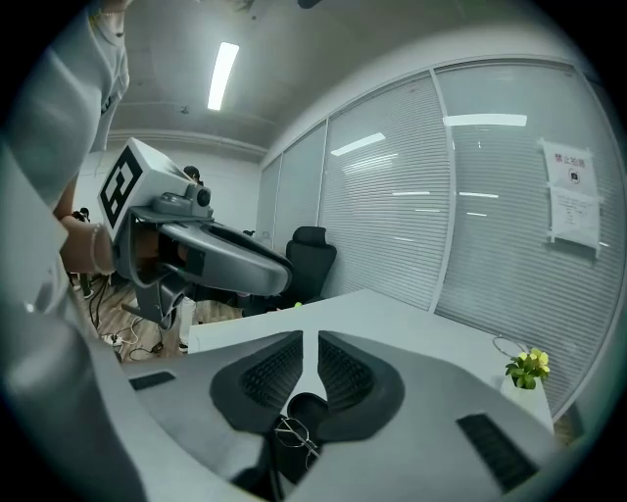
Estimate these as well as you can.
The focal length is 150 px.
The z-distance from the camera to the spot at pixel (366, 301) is 75.7 cm.
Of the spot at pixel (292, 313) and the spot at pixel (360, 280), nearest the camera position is the spot at pixel (292, 313).
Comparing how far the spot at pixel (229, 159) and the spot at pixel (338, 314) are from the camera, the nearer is the spot at pixel (338, 314).
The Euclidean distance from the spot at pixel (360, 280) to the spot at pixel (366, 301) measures 28.7 cm.
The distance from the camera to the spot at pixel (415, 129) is 65.0 cm.
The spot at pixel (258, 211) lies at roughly 276.3 cm from the camera.
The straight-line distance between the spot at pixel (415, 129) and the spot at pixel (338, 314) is 116.5 cm.
